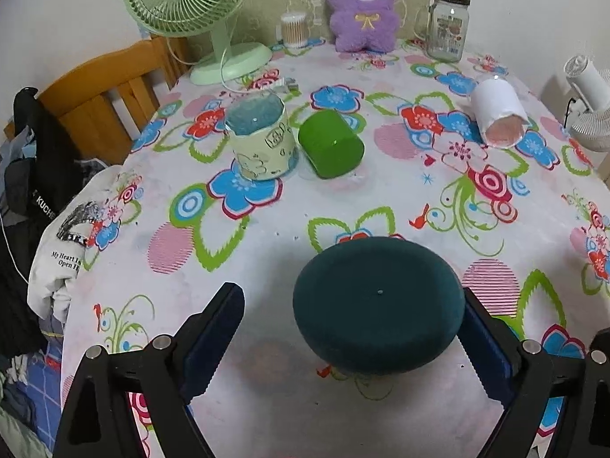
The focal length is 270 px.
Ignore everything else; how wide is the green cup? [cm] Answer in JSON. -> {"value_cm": 4.7}
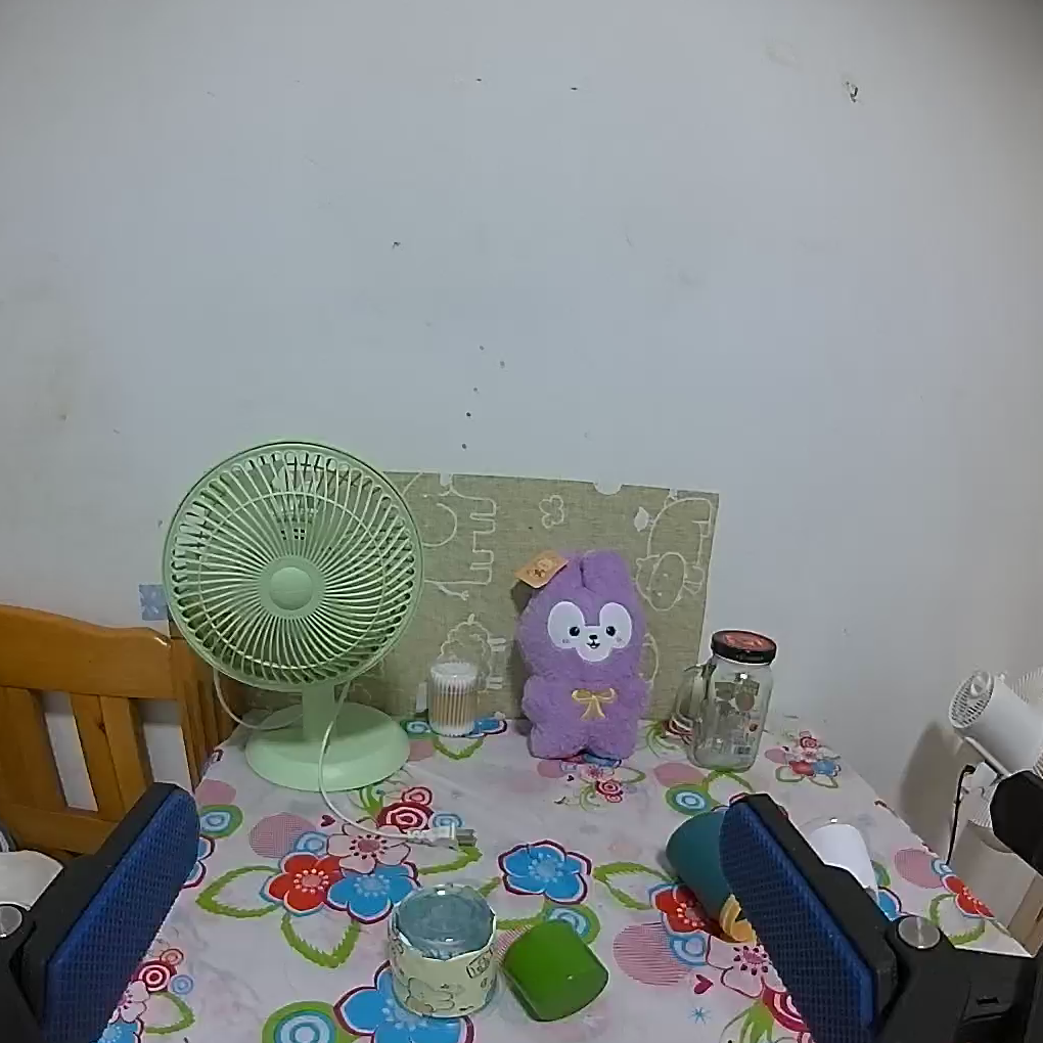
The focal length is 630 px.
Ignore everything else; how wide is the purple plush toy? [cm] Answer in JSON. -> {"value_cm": 12.7}
